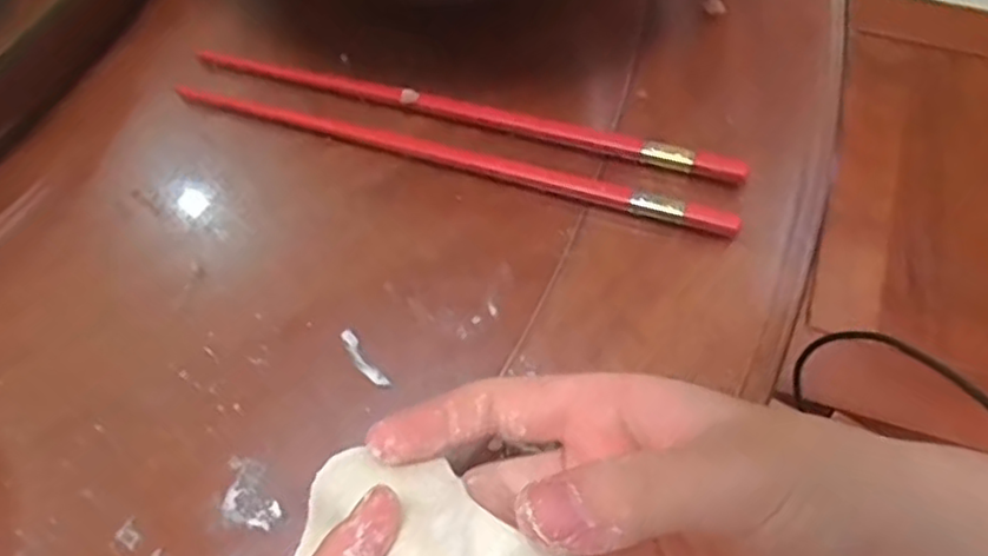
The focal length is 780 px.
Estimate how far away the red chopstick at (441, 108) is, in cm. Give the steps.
Edges: (198, 58), (749, 176)
Physical size ≈ 22.4 cm
Size in the image = √((749 − 198)² + (176 − 58)²) = 563 px
Distance = focal length × physical size / size in the image = 780 × 22.4 / 563 = 31.0 cm
